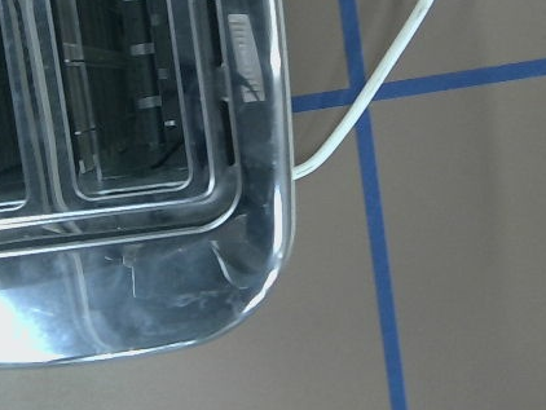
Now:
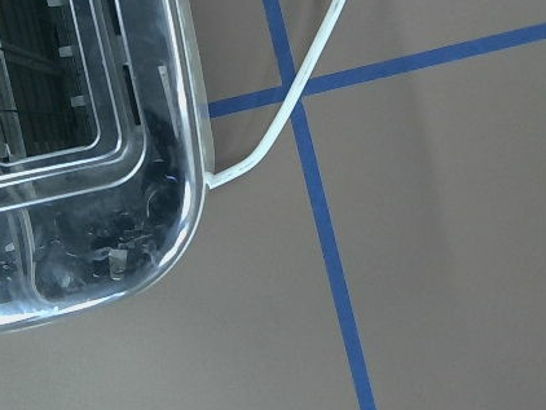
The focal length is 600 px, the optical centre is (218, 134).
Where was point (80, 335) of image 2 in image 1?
hidden
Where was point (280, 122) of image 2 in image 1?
[344, 128]
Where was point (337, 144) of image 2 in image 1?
[400, 154]
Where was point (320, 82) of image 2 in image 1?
[390, 87]
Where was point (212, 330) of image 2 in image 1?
[253, 328]
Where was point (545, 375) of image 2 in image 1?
out of view
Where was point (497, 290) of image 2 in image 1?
out of view
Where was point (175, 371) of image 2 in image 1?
[212, 365]
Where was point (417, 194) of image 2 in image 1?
[478, 213]
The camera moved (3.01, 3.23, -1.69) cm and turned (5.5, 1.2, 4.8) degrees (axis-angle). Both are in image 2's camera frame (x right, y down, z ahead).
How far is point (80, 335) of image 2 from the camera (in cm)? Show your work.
Match in image 1: hidden, so can't triangulate
Depth ≈ 39.7 cm
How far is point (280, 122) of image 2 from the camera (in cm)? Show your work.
Match in image 1: (344, 128)
Lens distortion: small
Corrected for the turn = (344, 128) rotated by (-5.5, -1.2, -4.8) degrees = (333, 176)
Shift in y = 176 - 122 = 54 px
Pixels from centre = 176 - 134 = 42 px
Depth = (focal length × move down - pixels from centre × move ahead) / shift = (600 × 3.23 - 42 × (-1.69)) / 54 = (1938 - (-70.98)) / 54 = 2008.98 / 54 = 37.2 cm
